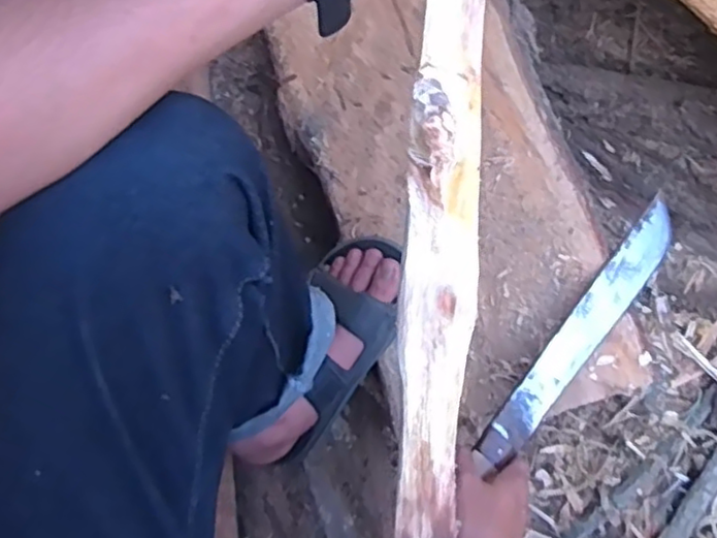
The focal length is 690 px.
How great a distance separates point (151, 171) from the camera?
0.319 m

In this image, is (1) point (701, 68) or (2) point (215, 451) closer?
(2) point (215, 451)

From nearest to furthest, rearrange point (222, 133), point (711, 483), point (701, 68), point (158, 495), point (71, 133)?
point (71, 133) → point (222, 133) → point (158, 495) → point (711, 483) → point (701, 68)

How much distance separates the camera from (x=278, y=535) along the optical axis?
78.1 centimetres

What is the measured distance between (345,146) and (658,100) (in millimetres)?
419

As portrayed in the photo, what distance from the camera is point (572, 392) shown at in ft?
2.186

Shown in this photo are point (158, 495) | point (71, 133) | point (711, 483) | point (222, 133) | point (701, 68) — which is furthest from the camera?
point (701, 68)

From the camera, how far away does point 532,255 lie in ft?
2.262

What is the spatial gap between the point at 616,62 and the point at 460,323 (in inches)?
27.45

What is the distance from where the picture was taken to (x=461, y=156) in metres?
0.361

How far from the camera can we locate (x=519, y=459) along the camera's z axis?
587 millimetres

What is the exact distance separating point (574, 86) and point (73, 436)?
0.750 m

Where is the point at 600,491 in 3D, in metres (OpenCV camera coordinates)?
(0.291, 0.260, 0.835)

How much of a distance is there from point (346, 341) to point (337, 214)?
149mm

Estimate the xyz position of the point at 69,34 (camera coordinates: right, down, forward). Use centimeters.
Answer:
(-11.8, -9.7, 28.6)

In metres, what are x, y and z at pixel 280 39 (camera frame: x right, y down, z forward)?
(-0.090, -0.270, 0.794)

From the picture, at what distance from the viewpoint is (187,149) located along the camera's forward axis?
331 mm

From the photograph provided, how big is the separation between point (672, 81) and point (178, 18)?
76.9cm

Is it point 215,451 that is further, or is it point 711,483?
point 711,483

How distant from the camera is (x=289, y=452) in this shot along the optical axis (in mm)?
752

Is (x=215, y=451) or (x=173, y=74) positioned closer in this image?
(x=173, y=74)

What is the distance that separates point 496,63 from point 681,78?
0.369m

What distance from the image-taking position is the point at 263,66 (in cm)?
88.6
